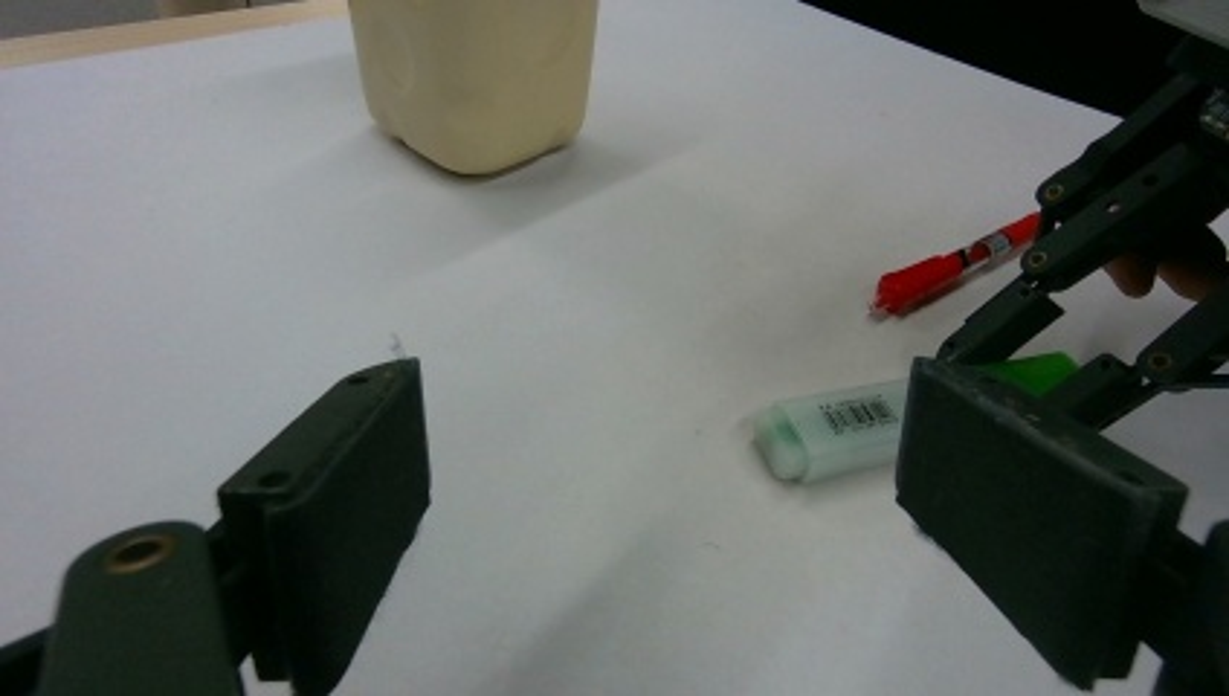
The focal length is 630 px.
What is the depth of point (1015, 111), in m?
0.427
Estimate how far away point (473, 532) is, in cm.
16.1
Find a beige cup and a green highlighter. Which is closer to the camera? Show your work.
Beige cup: at (476, 65), depth ≈ 23.5 cm
Green highlighter: at (824, 433), depth ≈ 18.1 cm
Compare the depths: 18.1 < 23.5
Closer: green highlighter
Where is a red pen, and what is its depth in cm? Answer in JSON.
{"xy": [914, 282], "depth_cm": 25.0}
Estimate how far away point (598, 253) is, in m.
0.253
